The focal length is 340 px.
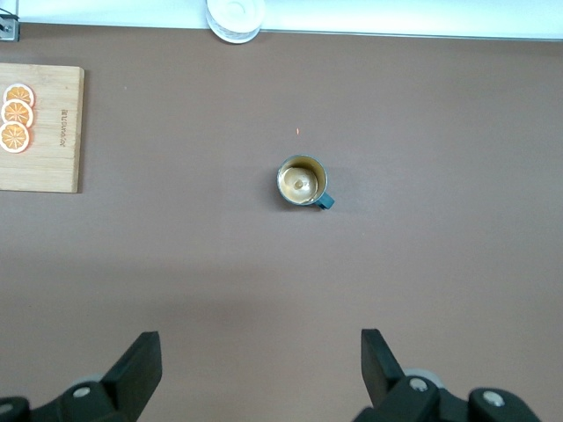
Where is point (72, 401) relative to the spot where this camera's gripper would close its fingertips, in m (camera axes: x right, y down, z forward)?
(-0.051, -0.004, -0.064)

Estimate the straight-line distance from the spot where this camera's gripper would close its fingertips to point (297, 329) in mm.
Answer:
504

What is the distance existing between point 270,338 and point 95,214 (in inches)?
16.05

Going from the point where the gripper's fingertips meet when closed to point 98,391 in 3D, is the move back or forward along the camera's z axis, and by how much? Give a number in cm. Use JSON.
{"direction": "back", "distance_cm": 5.9}

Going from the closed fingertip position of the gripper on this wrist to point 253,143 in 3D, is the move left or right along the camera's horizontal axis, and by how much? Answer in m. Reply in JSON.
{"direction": "left", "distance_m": 0.046}

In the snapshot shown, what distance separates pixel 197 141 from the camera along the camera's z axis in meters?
0.648

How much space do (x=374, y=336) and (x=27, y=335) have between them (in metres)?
0.746

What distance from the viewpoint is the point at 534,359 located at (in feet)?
2.091

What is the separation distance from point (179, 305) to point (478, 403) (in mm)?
614

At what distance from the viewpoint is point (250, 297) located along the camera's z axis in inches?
25.26

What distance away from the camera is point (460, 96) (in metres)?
0.649

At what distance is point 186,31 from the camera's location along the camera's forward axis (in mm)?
653

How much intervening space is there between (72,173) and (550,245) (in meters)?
0.913

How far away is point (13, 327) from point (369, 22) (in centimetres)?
89.4

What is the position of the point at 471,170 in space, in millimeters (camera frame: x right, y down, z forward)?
(360, -81, 646)

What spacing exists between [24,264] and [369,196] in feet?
2.200

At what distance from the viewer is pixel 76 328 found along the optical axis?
64.0cm

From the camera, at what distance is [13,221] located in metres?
0.644

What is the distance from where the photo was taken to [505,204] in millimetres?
644

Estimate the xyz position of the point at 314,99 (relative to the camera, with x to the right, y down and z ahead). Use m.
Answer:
(0.059, -0.215, 0.650)

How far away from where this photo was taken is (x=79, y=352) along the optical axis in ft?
2.092

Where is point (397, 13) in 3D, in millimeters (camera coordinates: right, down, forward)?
(218, -382, 648)
